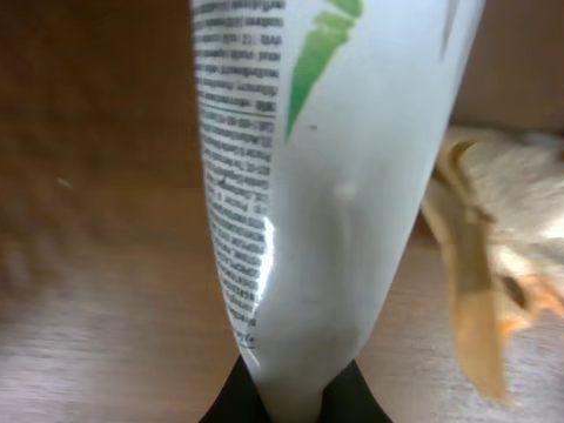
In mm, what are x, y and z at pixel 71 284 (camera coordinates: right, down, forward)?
(-149, 52, 275)

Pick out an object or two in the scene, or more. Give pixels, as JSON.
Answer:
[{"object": "white tube", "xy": [322, 201]}]

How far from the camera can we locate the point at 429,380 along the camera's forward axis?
0.905 feet

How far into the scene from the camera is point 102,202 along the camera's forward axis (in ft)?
0.863

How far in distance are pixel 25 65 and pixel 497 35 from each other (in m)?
0.301

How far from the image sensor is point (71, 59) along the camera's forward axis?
0.814 ft

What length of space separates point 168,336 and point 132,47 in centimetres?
19.8

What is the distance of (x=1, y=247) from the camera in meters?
0.272

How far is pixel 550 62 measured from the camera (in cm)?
23.4

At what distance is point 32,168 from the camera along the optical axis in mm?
261

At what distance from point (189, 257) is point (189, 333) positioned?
5.6cm

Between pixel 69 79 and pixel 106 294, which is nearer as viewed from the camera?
pixel 69 79

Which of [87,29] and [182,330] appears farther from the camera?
[182,330]

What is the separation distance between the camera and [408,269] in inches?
10.29

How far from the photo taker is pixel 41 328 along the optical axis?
28.2 cm

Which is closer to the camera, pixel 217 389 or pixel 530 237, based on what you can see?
pixel 530 237

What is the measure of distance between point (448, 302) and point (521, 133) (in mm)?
124

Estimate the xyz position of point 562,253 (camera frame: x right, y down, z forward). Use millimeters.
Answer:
(176, 26, 229)
